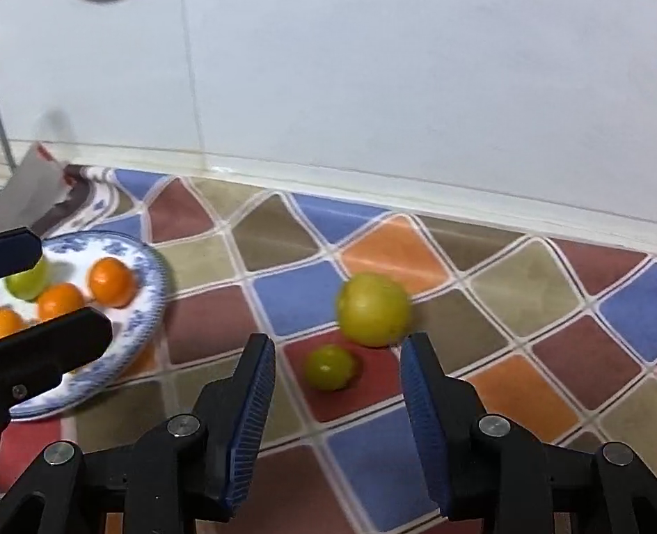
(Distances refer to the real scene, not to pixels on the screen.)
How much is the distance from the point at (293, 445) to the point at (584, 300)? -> 24.2 cm
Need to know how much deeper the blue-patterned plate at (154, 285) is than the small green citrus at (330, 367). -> 7.2 cm
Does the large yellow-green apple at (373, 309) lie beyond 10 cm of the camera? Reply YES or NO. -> YES
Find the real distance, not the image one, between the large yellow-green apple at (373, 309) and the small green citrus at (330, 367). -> 4.5 cm
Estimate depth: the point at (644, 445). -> 20.2 cm
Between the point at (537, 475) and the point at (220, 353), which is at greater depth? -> the point at (220, 353)
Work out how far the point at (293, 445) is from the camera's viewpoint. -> 23.3 cm
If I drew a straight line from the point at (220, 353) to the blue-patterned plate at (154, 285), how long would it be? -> 8.6 cm
